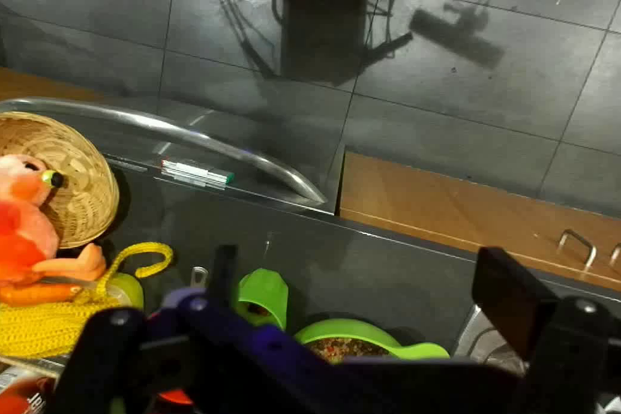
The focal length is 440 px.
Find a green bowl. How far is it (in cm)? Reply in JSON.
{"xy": [339, 327], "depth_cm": 50.5}
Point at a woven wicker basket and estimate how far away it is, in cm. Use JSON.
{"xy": [11, 132], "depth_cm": 58.3}
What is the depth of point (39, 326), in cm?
56.7
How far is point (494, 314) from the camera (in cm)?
14.7
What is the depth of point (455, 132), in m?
1.308
